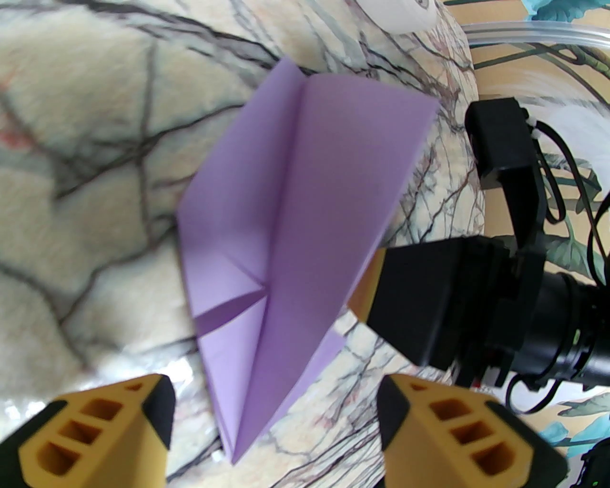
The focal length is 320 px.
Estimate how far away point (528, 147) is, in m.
0.116
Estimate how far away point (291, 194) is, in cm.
14.0
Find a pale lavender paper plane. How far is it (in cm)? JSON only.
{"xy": [284, 214], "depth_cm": 14.2}
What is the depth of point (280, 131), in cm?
14.3
